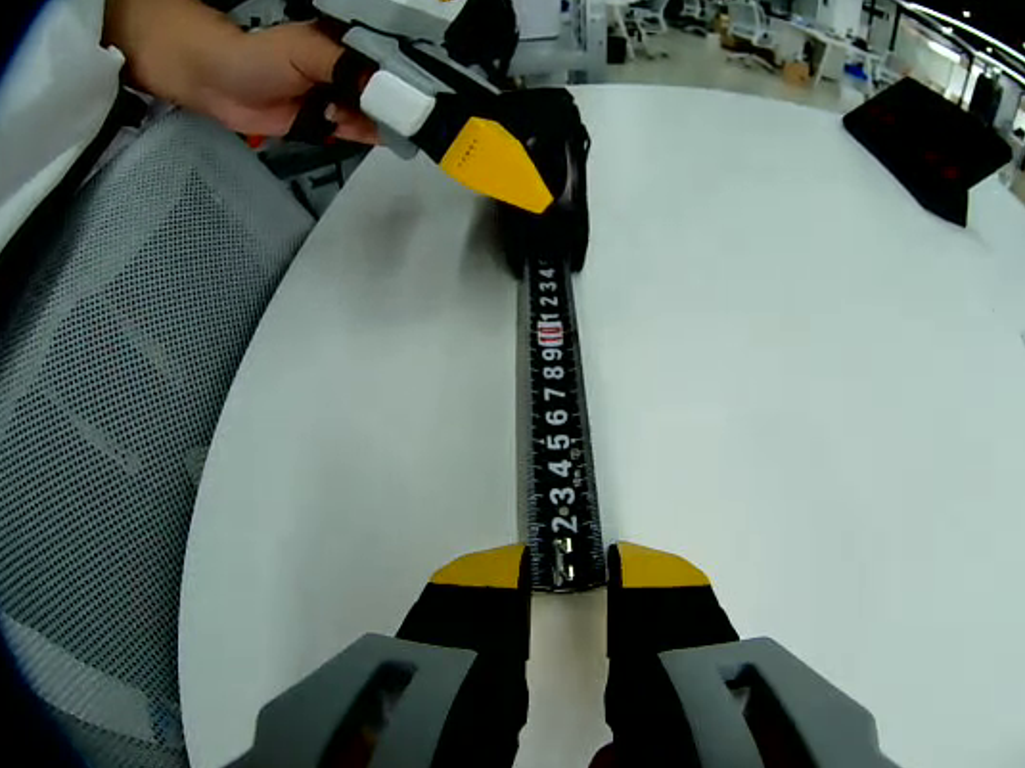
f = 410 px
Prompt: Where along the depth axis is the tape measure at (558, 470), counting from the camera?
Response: 12.4 cm.

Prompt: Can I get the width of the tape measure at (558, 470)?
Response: 2.3 cm.

